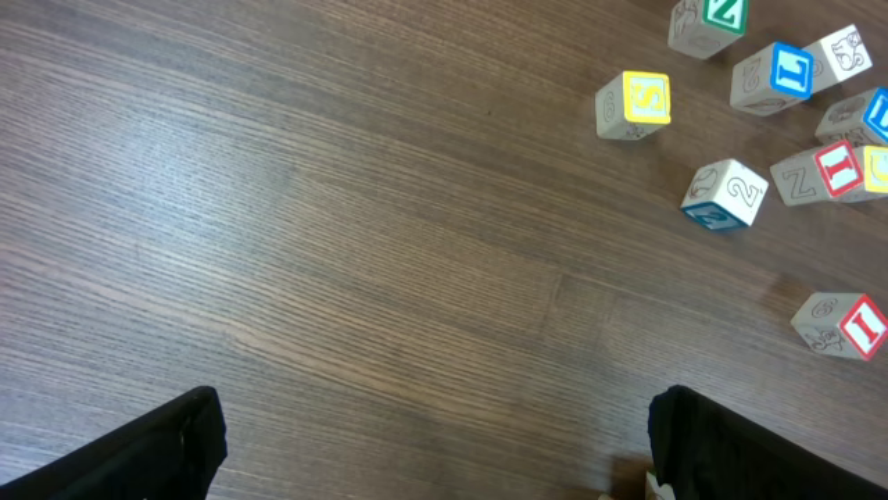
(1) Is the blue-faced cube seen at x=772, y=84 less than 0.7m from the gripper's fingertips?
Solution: Yes.
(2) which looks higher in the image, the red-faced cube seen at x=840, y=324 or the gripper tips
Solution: The red-faced cube seen at x=840, y=324.
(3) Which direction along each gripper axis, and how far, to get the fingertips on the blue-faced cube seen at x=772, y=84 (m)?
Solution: Right by 0.199m, up by 0.044m and forward by 0.219m.
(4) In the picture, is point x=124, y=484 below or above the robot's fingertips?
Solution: Below.
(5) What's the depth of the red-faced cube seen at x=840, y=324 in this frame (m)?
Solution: 0.267m.
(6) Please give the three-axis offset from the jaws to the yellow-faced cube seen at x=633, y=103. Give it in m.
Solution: Right by 0.105m, up by 0.036m and forward by 0.192m.
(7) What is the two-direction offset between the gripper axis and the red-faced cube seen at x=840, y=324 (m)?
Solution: Right by 0.236m and down by 0.085m.
